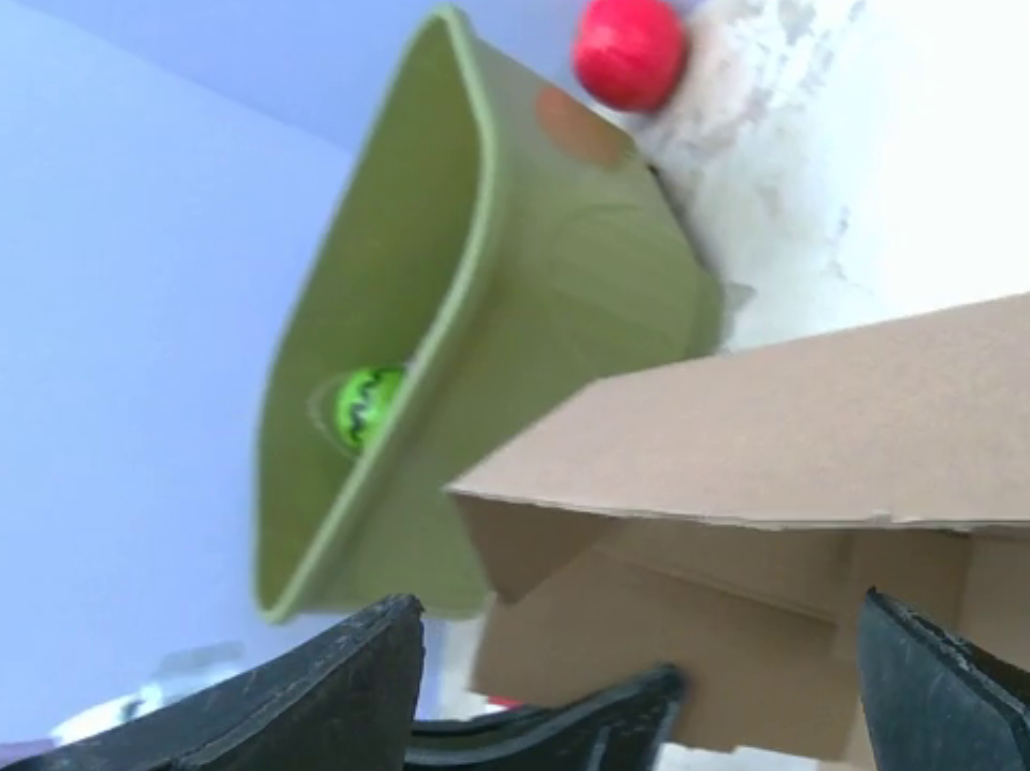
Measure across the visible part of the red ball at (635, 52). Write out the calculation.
True size ≈ 7.3 cm
Endpoints: (579, 33), (682, 68)
Apparent size = √((682 - 579)² + (68 - 33)²) = 109 px
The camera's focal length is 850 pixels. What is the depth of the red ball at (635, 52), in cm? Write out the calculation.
Depth = focal length × true size / apparent size = 850 × 7.3 / 109 = 56.9 cm
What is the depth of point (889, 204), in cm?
41.2
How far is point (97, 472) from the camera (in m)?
0.621
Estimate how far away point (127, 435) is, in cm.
63.7
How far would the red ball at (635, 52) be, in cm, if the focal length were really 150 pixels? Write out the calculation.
Depth = focal length × true size / apparent size = 150 × 7.3 / 109 = 10.0 cm
